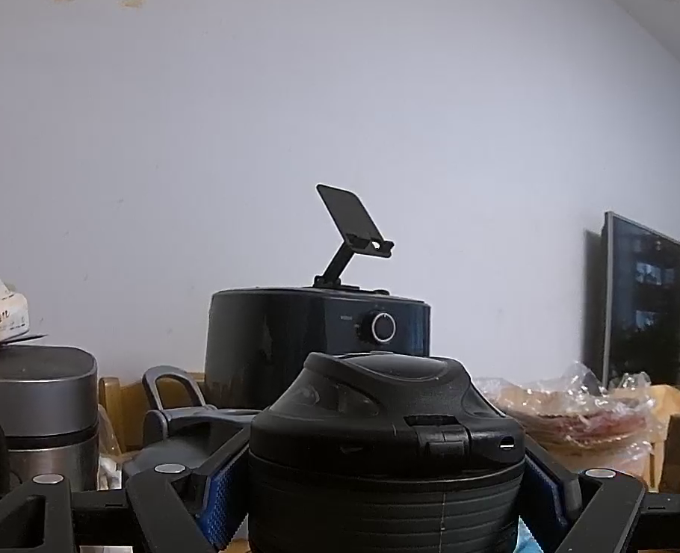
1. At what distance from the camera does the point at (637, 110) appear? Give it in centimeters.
184.8 centimeters.
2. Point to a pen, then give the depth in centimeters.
No pen in this image.
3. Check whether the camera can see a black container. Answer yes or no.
Yes.
